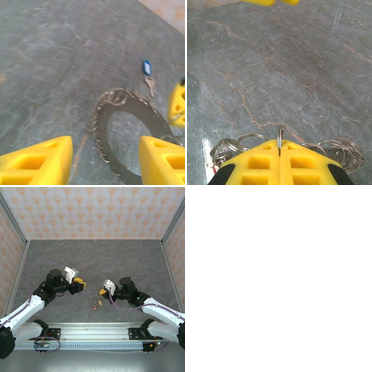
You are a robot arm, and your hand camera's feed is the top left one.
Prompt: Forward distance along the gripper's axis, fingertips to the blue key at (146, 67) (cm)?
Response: It's 34.0 cm.

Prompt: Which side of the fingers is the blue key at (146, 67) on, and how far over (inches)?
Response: 4.0 in to the right, approximately.

